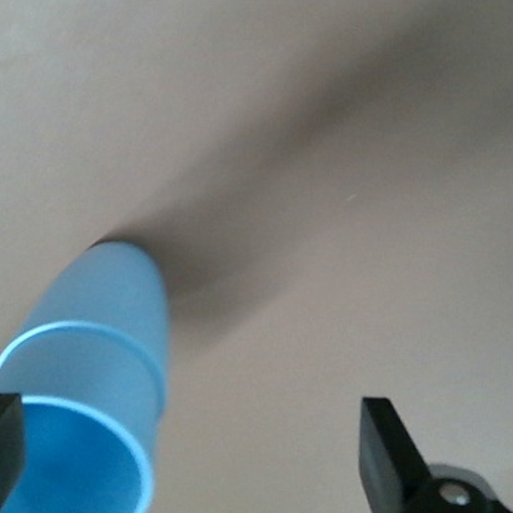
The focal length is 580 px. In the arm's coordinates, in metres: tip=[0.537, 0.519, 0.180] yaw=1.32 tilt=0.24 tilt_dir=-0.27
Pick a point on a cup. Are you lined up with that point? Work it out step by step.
Cup: pixel (85, 362)
Spot straight below the gripper: (214, 192)
Gap right in the image ≈ -0.040 m
Gap up in the image ≈ -0.007 m
Image right, in the arm's axes = (cos(yaw), sin(yaw)) = (cos(1.32), sin(1.32)) = (0.248, 0.969)
Image up, in the arm's axes = (-sin(yaw), cos(yaw)) = (-0.969, 0.248)
Move = gap right * image right + gap up * image up = -0.040 * (0.248, 0.969) + (-0.007) * (-0.969, 0.248) = (-0.003, -0.040) m
Goal = tip + move = (0.537, 0.519) + (-0.003, -0.040) = (0.534, 0.479) m
Distance to move = sqrt((-0.003)^2 + (-0.040)^2) = 0.040 m
Lined up (within 0.02 m)? 0.040 >= 0.02, so no
